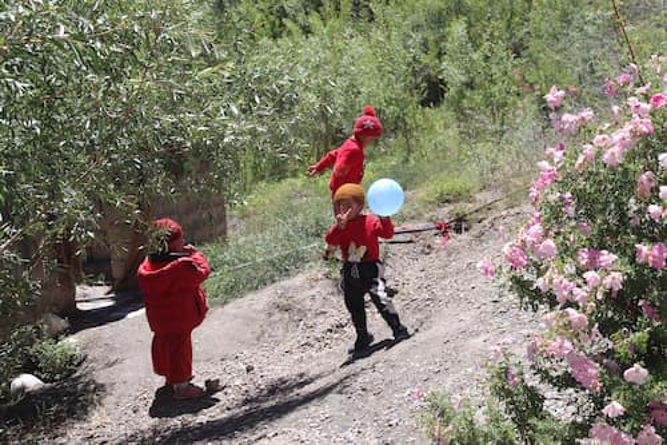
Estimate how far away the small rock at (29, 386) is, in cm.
733.8
